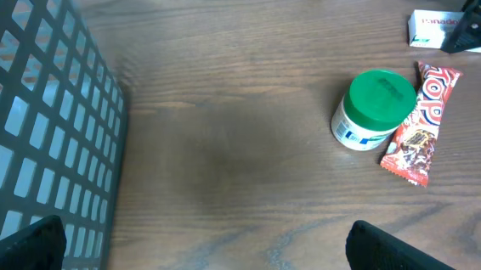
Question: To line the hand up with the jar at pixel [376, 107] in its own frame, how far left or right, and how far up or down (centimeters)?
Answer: Move the gripper 17.2 cm to the right and 2.5 cm down.

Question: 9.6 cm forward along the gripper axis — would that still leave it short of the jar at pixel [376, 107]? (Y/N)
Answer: Y

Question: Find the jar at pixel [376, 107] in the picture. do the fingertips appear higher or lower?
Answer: The fingertips are lower in the picture.

